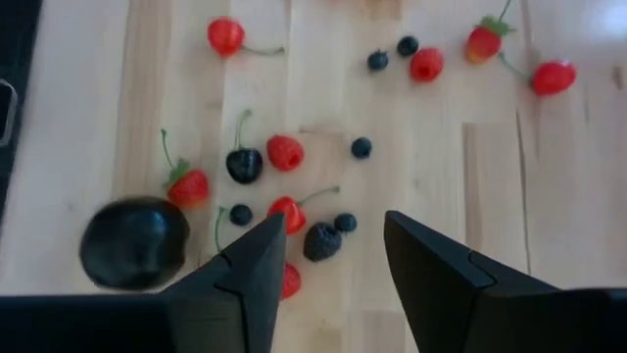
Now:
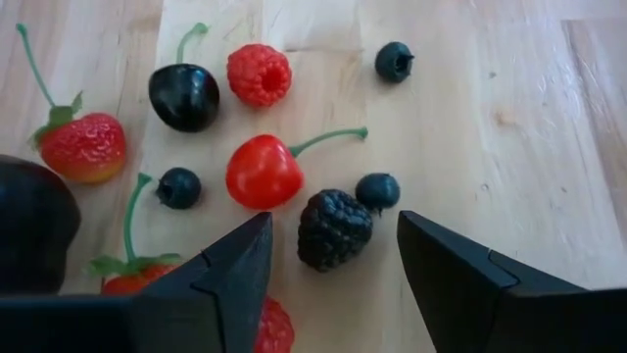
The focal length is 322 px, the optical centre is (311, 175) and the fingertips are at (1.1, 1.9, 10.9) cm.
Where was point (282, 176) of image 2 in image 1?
[295, 219]
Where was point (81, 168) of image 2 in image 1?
[190, 202]
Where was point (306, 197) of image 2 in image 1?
[308, 227]
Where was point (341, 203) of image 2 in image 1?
[326, 232]
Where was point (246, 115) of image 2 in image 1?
[276, 173]
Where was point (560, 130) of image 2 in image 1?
[448, 193]
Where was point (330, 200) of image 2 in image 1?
[321, 230]
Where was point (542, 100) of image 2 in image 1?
[441, 174]
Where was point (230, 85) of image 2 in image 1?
[269, 158]
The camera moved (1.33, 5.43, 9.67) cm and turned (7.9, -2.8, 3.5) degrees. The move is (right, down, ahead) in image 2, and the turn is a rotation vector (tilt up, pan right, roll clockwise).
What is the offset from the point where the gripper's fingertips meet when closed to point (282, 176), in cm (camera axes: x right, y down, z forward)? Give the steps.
Match in image 1: (295, 219)
Lens distortion: small
Corrected for the turn = (295, 219) rotated by (-7.9, 2.8, -3.5) degrees = (315, 266)
Shift in y = 266 − 176 = 90 px
Pixels from centre = 266 − 175 = 91 px
Depth = (focal length × move down − pixels from centre × move ahead) / shift = (322 × 5.43 − 91 × 9.67) / 90 = (1748.46 − 879.97) / 90 = 868.49 / 90 = 9.6 cm
Right of the camera = (x − centre x) × depth / focal length = (282 − 311) × 9.6 / 322 = -0.9 cm
Down from the camera = (y − centre y) × depth / focal length = (176 − 175) × 9.6 / 322 = 0.0 cm
From the fingertips = (right, down, depth) − fingertips = (-0.9, 0.0, 9.6) − (1.1, 1.9, 10.9) = (-2.0, -1.9, -1.3) cm
Between the fingers? no
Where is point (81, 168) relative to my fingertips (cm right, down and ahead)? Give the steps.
Match in image 1: (190, 202)
Lens distortion: small
Corrected for the turn = (190, 202) rotated by (-7.9, 2.8, -3.5) degrees = (208, 254)
Shift in x = 208 − 81 = 127 px
Pixels from centre = 208 − 311 = -103 px
Depth = (focal length × move right − pixels from centre × move ahead) / shift = (322 × 1.33 − (-103) × 9.67) / 127 = (428.26 − (-996.01)) / 127 = 1424.27 / 127 = 11.2 cm
Right of the camera = (x − centre x) × depth / focal length = (81 − 311) × 11.2 / 322 = -8.0 cm
Down from the camera = (y − centre y) × depth / focal length = (168 − 175) × 11.2 / 322 = -0.2 cm
From the fingertips = (right, down, depth) − fingertips = (-8.0, -0.2, 11.2) − (1.1, 1.9, 10.9) = (-9.1, -2.1, 0.3) cm
Between the fingers? no
